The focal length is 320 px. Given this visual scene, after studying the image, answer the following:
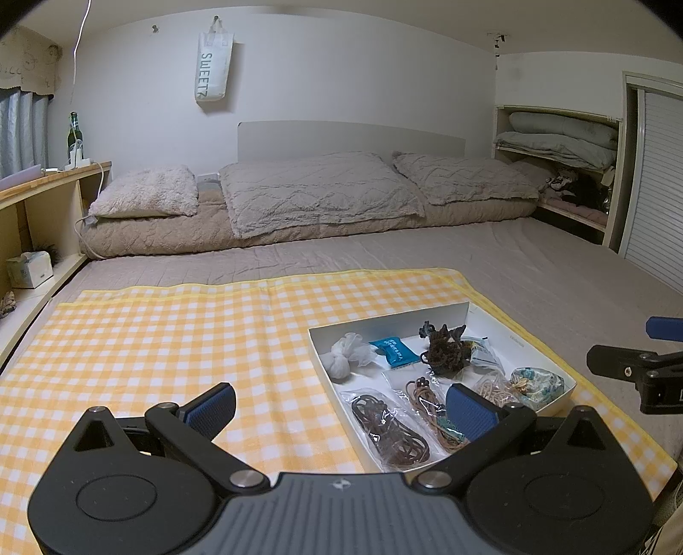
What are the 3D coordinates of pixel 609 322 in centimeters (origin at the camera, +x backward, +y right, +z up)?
(-58.3, 66.5, -2.6)

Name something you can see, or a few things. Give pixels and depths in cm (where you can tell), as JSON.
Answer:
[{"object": "white mesh puff", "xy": [348, 351]}, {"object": "white shallow box", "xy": [502, 330], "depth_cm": 49.6}, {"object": "yellow checked cloth", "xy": [170, 341], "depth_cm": 50.9}, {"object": "blue packet", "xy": [394, 349], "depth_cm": 48.4}, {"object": "floral pouch", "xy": [532, 379], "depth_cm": 37.2}]

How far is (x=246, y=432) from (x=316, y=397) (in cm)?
10.8

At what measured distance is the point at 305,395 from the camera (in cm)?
42.2

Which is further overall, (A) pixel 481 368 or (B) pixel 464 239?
(B) pixel 464 239

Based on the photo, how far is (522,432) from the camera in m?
0.076

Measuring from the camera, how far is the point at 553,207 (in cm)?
129.5

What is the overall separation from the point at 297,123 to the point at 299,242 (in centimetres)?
60.7

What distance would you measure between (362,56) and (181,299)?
129.3 centimetres

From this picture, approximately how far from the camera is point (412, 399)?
393mm

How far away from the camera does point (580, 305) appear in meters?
0.654

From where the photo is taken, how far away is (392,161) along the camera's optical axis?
4.586 ft

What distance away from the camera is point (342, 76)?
1122 millimetres

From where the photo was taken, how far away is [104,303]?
57.8cm

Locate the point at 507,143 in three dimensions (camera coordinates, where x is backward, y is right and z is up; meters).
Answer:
(-1.405, 0.915, 0.929)

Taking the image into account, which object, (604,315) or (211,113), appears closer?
(604,315)

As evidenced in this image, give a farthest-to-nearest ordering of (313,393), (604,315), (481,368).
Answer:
(604,315), (481,368), (313,393)

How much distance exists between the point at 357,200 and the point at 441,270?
0.448 metres
